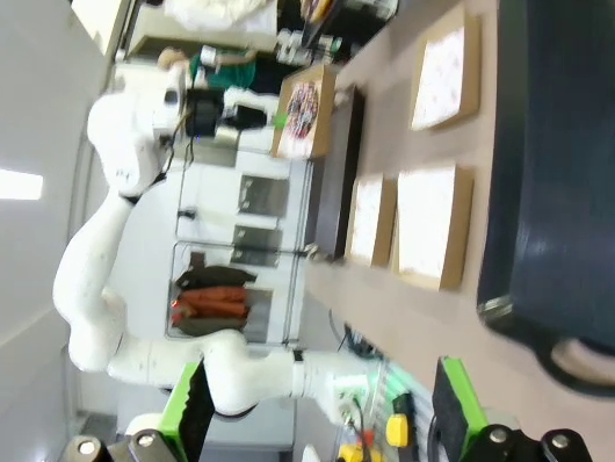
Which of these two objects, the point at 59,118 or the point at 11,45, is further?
the point at 59,118

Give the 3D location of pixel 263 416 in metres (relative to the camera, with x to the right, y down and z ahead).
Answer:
(-0.508, 2.130, 4.516)

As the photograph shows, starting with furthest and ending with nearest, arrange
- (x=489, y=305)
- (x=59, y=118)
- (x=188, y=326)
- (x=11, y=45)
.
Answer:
(x=188, y=326) > (x=59, y=118) > (x=11, y=45) > (x=489, y=305)

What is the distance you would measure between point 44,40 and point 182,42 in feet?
7.238

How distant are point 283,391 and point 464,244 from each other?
662 mm

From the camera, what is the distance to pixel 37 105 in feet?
8.552

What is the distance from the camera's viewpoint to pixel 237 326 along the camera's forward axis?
4.132m

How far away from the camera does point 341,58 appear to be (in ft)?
9.677

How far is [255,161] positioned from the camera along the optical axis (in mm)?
4454

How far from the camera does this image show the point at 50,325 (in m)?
3.338

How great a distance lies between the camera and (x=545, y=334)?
0.989 ft

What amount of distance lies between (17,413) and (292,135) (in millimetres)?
3318

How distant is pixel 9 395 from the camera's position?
7.944ft

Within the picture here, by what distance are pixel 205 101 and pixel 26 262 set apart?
9.687 ft

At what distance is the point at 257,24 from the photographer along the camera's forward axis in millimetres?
2244

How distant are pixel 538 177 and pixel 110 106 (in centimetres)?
64.7

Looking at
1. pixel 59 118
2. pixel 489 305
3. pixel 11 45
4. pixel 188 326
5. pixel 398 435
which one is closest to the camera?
pixel 489 305

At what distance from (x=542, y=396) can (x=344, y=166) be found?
624mm

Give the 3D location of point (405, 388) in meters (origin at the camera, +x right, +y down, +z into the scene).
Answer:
(0.205, 0.327, 0.821)

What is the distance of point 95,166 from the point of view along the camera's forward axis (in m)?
4.075

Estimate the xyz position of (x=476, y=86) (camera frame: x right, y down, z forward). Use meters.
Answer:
(0.201, -0.175, 0.456)

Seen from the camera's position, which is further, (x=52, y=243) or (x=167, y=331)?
(x=167, y=331)

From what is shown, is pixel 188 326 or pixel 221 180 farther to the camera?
pixel 221 180
